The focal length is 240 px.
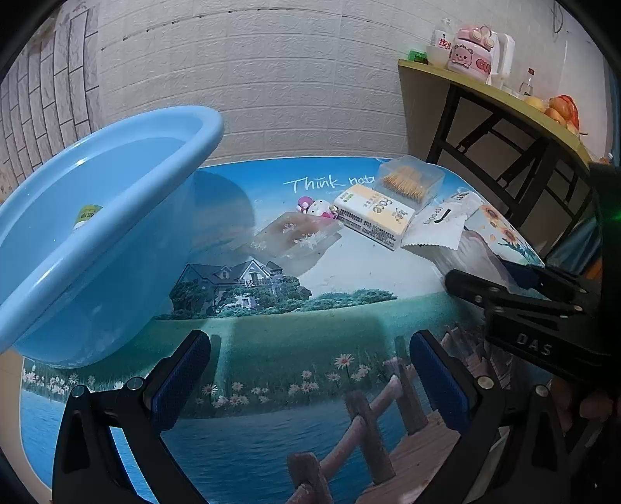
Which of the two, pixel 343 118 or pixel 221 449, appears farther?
pixel 343 118

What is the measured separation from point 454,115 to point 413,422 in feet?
2.968

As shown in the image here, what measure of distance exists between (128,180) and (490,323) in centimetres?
32.1

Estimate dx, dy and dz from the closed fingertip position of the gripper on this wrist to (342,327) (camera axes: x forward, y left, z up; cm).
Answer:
(0.9, -2.0, -0.4)

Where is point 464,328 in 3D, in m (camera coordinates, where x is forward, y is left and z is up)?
(0.142, -0.112, -0.048)

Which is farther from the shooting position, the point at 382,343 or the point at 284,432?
the point at 382,343

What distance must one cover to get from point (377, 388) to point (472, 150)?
0.800m

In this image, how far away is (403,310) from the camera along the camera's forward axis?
15.1 cm

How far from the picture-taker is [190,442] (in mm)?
84

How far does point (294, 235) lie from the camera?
0.163 meters

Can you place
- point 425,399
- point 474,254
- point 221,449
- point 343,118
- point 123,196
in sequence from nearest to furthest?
point 123,196 < point 221,449 < point 425,399 < point 474,254 < point 343,118

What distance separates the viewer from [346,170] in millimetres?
286

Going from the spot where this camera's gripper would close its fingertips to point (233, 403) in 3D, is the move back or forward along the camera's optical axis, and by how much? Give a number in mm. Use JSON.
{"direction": "back", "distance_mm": 28}

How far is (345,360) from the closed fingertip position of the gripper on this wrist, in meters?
0.029

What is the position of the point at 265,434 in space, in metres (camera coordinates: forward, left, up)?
(0.094, 0.022, -0.084)

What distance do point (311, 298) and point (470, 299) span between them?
11.1 cm

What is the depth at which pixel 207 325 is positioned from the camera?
132 mm

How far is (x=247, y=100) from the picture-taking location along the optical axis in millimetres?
542

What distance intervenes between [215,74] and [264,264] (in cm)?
62.1

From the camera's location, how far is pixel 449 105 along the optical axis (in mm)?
535

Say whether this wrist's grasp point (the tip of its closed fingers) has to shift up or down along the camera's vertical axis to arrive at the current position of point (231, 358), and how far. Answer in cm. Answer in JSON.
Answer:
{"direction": "down", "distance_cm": 1.8}

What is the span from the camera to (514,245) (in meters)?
0.224

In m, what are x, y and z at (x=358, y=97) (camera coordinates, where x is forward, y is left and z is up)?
(0.597, -0.151, 0.510)

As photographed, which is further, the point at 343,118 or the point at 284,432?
the point at 343,118

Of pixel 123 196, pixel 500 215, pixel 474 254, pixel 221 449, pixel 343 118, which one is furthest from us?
pixel 343 118

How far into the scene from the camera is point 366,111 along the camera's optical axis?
64.0 cm

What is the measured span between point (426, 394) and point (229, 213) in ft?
0.684
